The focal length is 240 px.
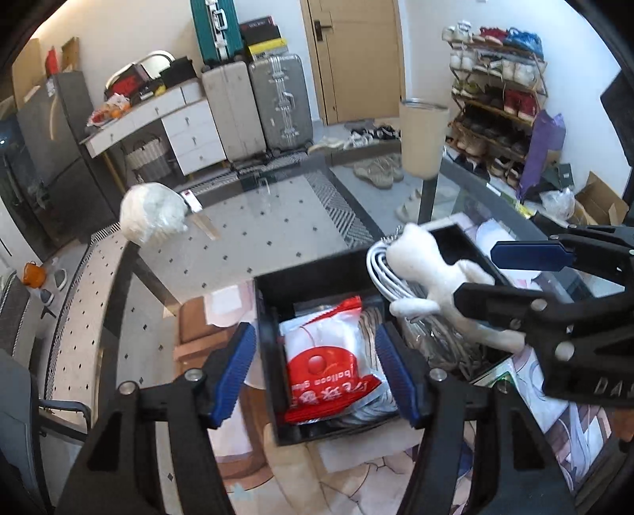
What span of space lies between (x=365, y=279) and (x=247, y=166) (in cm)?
158.8

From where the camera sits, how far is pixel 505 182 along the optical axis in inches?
43.21

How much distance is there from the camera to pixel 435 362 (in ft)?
0.48

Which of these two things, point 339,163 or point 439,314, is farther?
point 339,163

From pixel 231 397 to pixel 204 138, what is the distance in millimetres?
1717

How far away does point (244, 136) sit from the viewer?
1.44 m

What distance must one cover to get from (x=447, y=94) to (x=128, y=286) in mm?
2319

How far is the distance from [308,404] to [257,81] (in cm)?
165.8

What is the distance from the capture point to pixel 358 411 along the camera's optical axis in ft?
0.43

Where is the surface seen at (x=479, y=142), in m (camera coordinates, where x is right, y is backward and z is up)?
(1.127, -1.244, 0.830)

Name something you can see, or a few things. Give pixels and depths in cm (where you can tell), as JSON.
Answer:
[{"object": "red-and-white packet", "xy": [328, 356], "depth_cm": 13.2}, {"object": "black box", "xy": [269, 356], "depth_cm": 13.8}, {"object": "glass tabletop", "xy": [277, 234]}]

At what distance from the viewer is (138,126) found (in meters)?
1.09

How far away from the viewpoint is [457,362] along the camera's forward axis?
0.444ft

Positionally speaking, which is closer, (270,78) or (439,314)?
(439,314)

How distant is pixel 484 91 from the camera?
3.165 feet

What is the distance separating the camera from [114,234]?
1318mm

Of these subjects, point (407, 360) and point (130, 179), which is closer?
point (407, 360)

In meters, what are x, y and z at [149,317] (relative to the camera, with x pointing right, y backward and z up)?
(-0.234, -0.279, -0.077)
